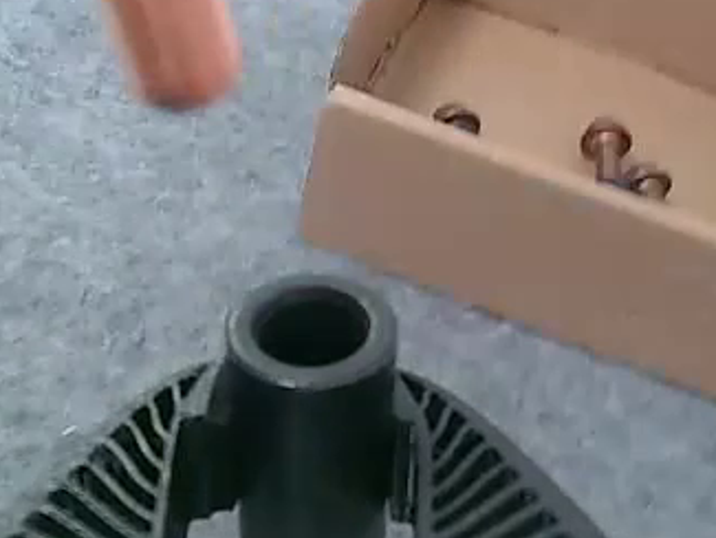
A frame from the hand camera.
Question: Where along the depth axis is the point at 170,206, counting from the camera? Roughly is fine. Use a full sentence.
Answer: The point at 170,206 lies at roughly 353 millimetres from the camera.

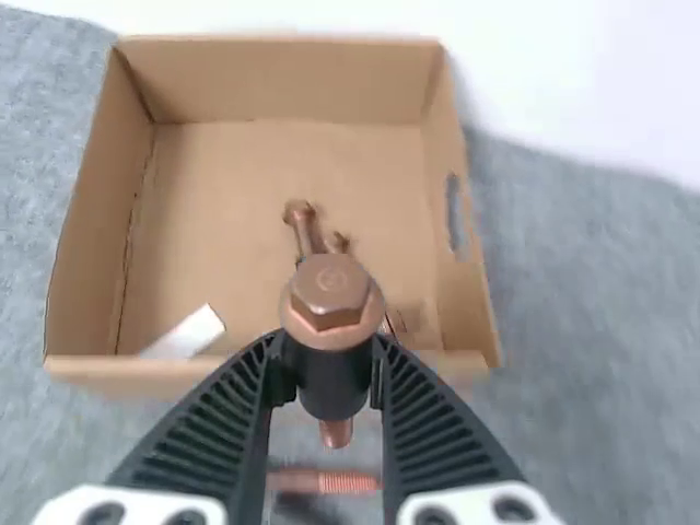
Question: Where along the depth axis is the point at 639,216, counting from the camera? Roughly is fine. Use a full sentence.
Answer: The point at 639,216 lies at roughly 338 millimetres from the camera.

